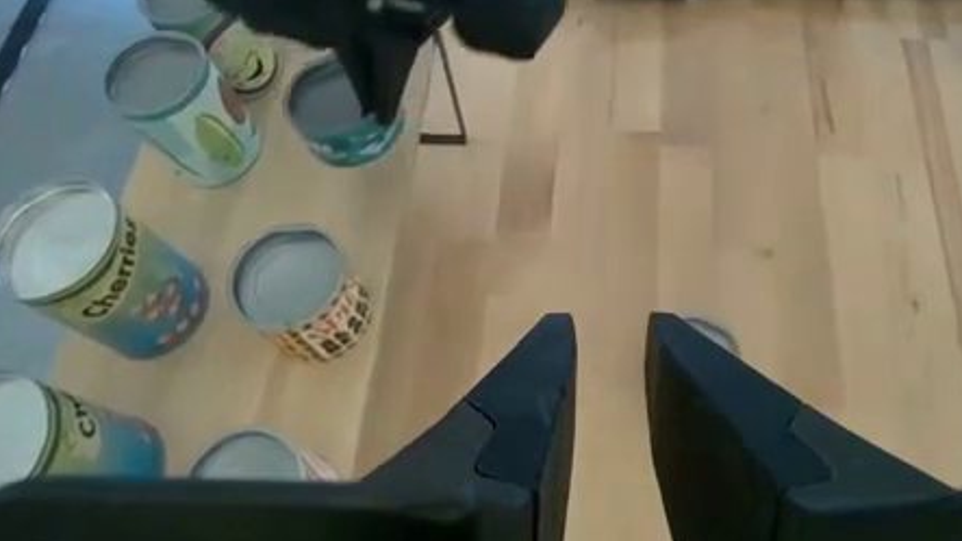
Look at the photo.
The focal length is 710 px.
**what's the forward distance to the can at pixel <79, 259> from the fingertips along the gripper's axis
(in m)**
~0.22 m

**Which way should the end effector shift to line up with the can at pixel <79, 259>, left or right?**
left

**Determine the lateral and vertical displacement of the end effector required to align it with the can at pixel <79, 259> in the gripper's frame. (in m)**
0.24 m to the left; 0.08 m down

